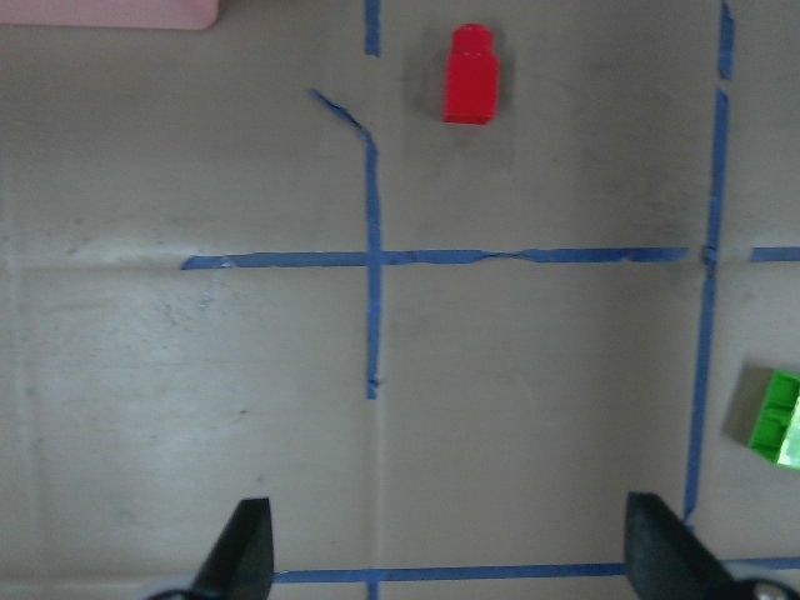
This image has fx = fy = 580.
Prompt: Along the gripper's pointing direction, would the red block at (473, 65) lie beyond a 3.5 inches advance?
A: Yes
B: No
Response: A

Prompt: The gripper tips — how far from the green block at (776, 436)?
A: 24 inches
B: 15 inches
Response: B

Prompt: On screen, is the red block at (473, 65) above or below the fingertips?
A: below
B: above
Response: B

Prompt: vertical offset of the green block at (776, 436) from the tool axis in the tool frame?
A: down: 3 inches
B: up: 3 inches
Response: A

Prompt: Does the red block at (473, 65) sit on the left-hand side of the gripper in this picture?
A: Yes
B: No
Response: B

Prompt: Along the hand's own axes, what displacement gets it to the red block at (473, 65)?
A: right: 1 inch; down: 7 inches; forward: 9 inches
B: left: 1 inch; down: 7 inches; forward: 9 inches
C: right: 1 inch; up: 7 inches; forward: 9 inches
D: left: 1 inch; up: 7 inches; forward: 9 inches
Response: C

